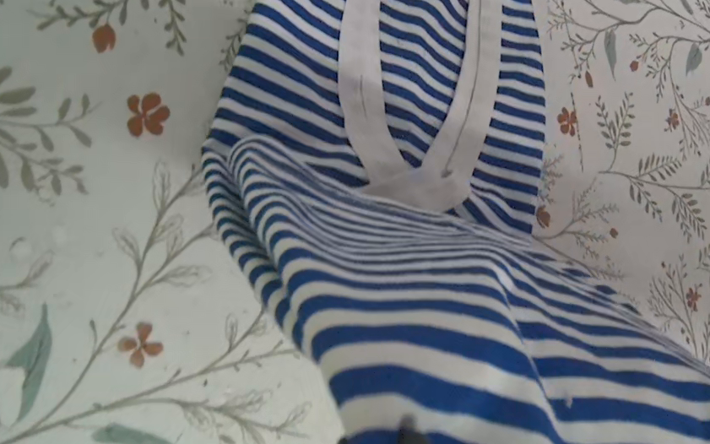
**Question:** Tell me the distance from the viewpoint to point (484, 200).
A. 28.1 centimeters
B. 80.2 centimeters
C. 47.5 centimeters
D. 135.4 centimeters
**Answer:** A

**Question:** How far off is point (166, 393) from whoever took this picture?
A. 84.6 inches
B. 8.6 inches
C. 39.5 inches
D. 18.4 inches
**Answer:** B

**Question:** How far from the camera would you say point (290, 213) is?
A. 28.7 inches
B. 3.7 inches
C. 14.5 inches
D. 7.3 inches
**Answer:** D

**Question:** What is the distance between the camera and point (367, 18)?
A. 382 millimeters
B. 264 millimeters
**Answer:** B

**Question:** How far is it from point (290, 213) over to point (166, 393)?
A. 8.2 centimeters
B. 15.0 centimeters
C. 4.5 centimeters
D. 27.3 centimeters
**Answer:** A

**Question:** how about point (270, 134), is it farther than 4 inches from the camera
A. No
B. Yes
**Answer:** B

